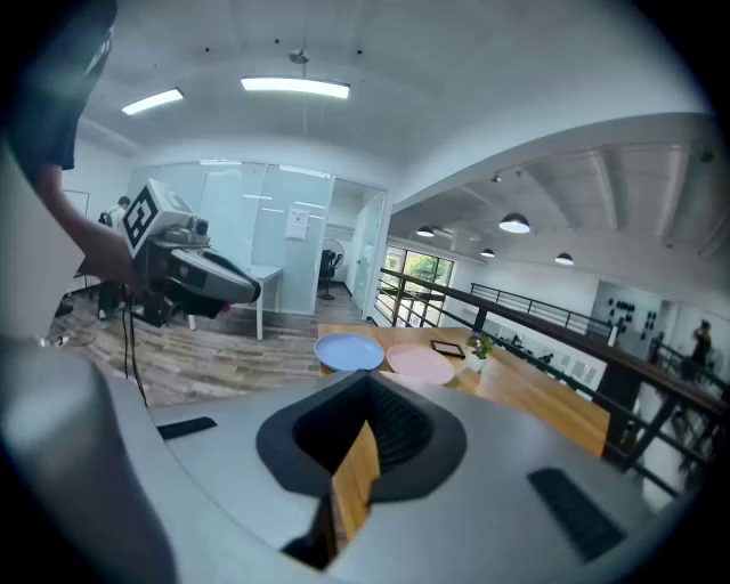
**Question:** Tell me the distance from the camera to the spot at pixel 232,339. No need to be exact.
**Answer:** 5 feet

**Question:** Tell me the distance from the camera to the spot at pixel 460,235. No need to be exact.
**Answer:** 17 feet

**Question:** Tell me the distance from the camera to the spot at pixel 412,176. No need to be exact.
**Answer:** 7 feet

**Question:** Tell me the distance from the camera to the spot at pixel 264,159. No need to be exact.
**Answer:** 7 feet

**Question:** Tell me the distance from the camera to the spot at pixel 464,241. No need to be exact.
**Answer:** 17 feet

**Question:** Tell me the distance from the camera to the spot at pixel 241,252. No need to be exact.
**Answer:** 8 feet

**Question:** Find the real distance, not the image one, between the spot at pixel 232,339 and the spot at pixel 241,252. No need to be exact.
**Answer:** 5 feet

